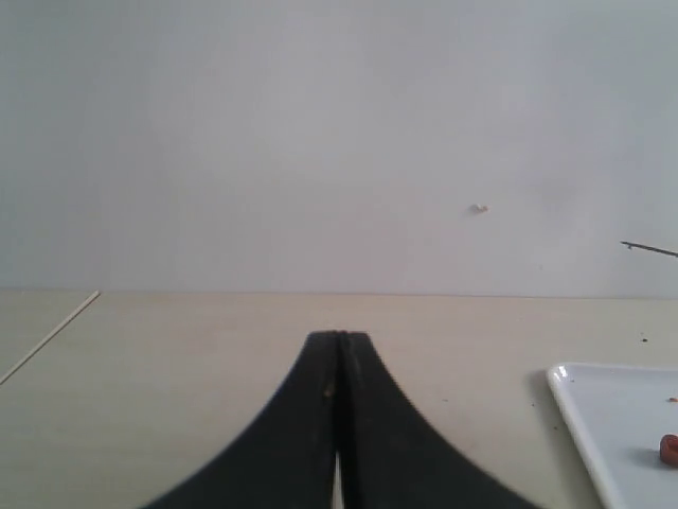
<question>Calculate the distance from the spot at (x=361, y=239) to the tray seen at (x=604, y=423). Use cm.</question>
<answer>34 cm.</answer>
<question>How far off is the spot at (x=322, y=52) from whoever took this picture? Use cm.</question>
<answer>61 cm.</answer>
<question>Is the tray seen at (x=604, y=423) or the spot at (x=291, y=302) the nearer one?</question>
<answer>The tray seen at (x=604, y=423).</answer>
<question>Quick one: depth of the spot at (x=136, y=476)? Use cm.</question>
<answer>41 cm.</answer>
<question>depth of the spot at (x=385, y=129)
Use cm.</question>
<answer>64 cm.</answer>
